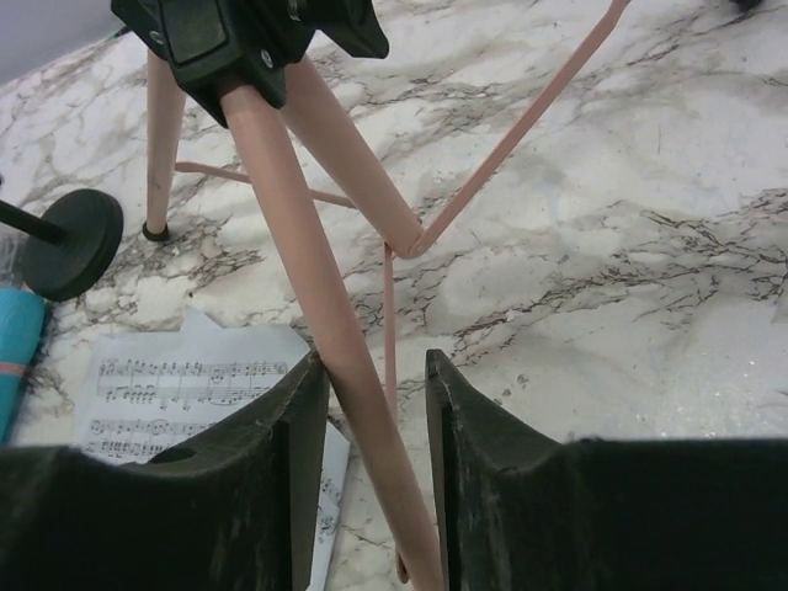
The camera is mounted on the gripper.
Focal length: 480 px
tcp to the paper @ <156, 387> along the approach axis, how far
97 mm.
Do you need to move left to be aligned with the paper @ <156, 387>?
Yes.
